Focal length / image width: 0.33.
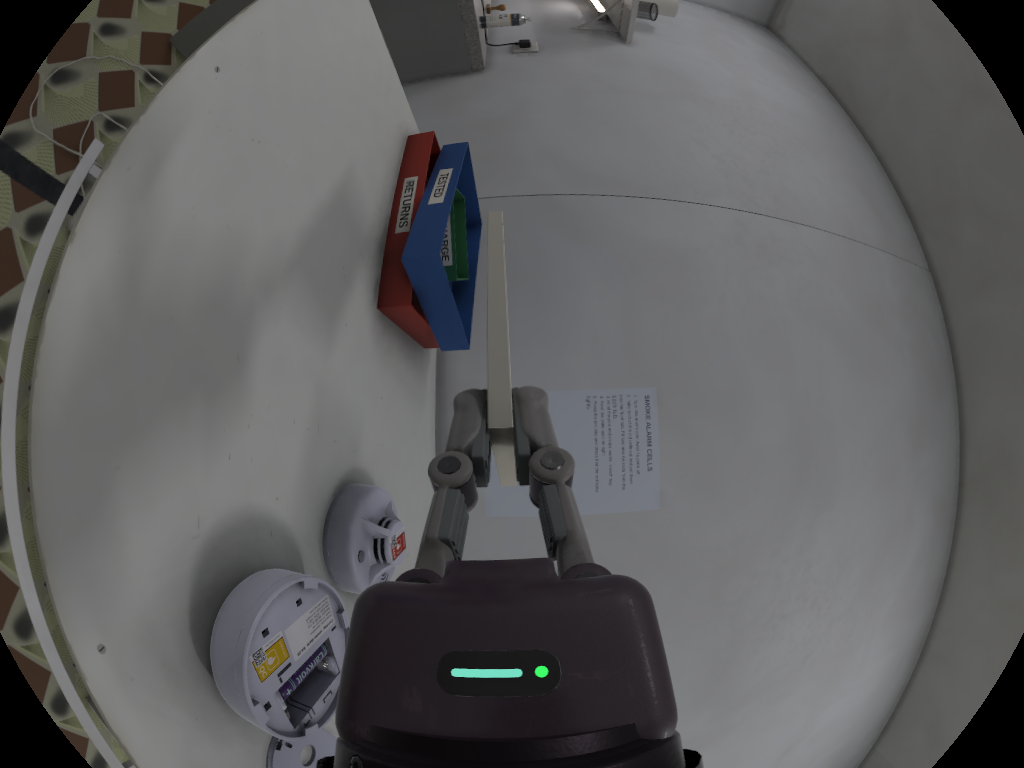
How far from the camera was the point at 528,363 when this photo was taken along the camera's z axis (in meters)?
0.579

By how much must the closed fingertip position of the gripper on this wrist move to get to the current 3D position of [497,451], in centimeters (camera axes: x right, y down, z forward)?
(-0.2, 1.1, 0.6)

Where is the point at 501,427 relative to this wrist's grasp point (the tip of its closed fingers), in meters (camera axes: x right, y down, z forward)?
(0.000, 0.000, -0.012)

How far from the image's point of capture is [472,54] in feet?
2.218

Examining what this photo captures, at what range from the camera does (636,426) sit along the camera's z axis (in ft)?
1.800

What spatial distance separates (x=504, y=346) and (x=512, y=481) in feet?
0.241

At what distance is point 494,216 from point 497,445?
122mm

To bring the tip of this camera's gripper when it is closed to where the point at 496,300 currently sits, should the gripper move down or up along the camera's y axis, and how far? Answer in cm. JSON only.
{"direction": "up", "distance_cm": 4.8}

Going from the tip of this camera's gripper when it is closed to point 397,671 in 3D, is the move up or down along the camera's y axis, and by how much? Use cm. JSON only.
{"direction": "down", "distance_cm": 3.1}

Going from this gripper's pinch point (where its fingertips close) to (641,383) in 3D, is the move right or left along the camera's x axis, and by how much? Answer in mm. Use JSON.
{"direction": "right", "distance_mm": 226}

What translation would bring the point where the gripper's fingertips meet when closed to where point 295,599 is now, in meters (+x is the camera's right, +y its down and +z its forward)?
(-0.109, 0.098, 0.009)

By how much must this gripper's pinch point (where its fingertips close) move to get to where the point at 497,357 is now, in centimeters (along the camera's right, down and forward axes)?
(-0.1, -2.3, 0.1)

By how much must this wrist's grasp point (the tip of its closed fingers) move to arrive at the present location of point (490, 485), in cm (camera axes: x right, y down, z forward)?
(-3.2, 15.4, 43.1)

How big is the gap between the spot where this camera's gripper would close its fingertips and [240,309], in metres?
0.167

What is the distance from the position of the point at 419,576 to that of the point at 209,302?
0.173 metres

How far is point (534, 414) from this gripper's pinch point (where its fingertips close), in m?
0.015

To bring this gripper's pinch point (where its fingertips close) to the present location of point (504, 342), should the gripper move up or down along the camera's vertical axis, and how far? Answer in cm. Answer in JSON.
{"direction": "up", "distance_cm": 2.9}

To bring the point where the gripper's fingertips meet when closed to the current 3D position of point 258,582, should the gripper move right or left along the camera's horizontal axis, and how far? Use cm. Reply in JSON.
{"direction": "left", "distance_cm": 12.0}

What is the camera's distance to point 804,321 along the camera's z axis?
1.812 ft

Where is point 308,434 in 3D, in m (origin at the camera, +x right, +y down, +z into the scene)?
(-0.150, 0.037, 0.220)
